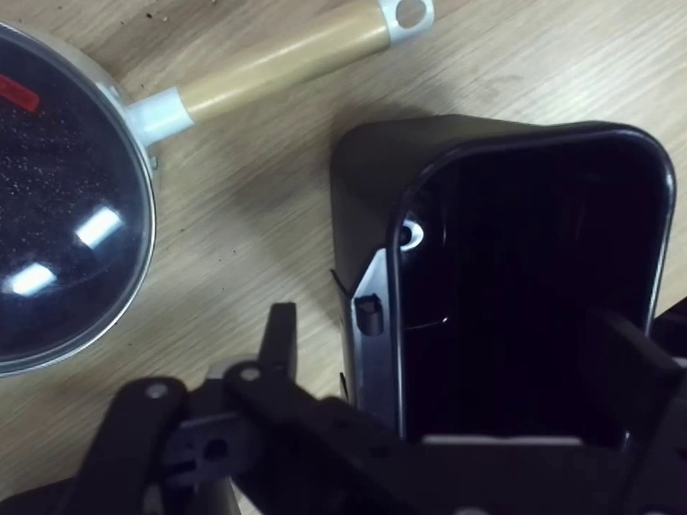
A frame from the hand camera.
Q1. What's the distance from my viewpoint to pixel (632,287)? Reply in plain English.
A1. That's 25.2cm.

Q2. Checking: how far is pixel (295,187) from my camera right now? Reply in plain English.
A2. 34.9cm, roughly.

Q3. Say the depth of pixel (177,315). Reply in plain English.
A3. About 36.1cm from the camera.

Q4. How far is pixel (635,180) from where the picture was taken? Reply in plain English.
A4. Pixel (635,180) sits about 23.3cm away.

Q5. Determine whether pixel (592,36) is positioned at a distance of less than 80cm from the camera.
A5. Yes.

Q6. For this image, determine the depth of pixel (454,303). Reply in plain English.
A6. About 40.6cm.

Q7. Depth of pixel (128,293) from the viewer? Reply in plain English.
A7. Somewhere near 25.7cm.

Q8. What's the straight distance from pixel (592,36) over to pixel (632,287)? Reply in plain English.
A8. Close to 20.5cm.

